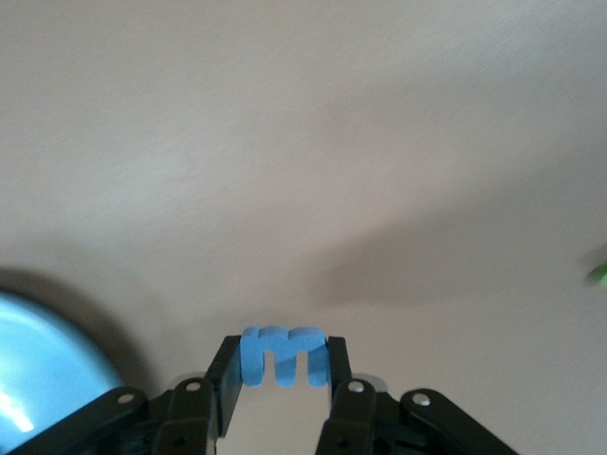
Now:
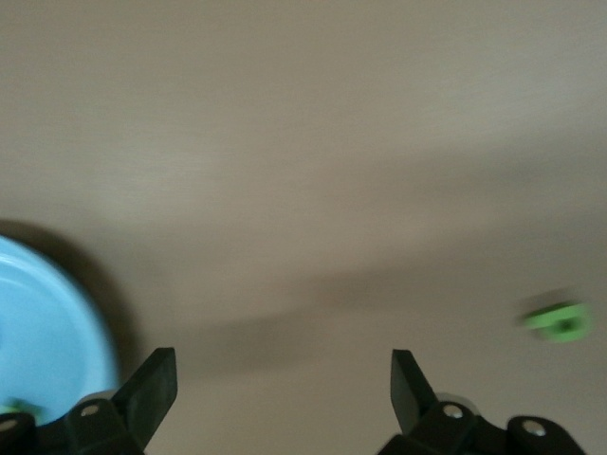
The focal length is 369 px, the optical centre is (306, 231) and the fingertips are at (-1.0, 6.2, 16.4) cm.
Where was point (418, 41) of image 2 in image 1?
out of view
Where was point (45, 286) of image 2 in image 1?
[39, 331]
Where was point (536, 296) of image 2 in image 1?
[597, 248]
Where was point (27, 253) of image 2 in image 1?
[13, 301]
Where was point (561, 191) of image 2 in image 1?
out of view
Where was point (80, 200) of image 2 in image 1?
[52, 234]
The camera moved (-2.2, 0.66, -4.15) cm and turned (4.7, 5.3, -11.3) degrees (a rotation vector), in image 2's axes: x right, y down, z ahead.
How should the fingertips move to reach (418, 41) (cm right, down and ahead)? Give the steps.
In image 1: out of view, so can't triangulate
Depth by eye ≈ 22.1 cm
Right of the camera ≈ 6.8 cm
Down from the camera ≈ -11.5 cm
From the fingertips = (right, down, depth) − fingertips = (6.8, -11.5, 22.1) − (-1.0, 6.2, 16.4) = (7.8, -17.7, 5.7) cm
Between the fingers? no
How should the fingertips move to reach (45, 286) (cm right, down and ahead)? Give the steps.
In image 1: (39, 331)
Lens distortion: small
With the camera's turn undone = (39, 331) rotated by (-4.7, -5.3, 11.3) degrees = (-43, 309)
Shift in x = -43 − 45 = -88 px
Pixels from centre = -43 − 306 = -349 px
Depth = (focal length × move right − pixels from centre × move ahead) / shift = (369 × (-2.2) − (-349) × (-4.15)) / (-88) = (-811.8 − 1448.35) / (-88) = -2260.15 / (-88) = 25.7 cm
Right of the camera ≈ -18.4 cm
Down from the camera ≈ 3.9 cm
From the fingertips = (right, down, depth) − fingertips = (-18.4, 3.9, 25.7) − (-1.0, 6.2, 16.4) = (-17.4, -2.3, 9.3) cm
Between the fingers? no
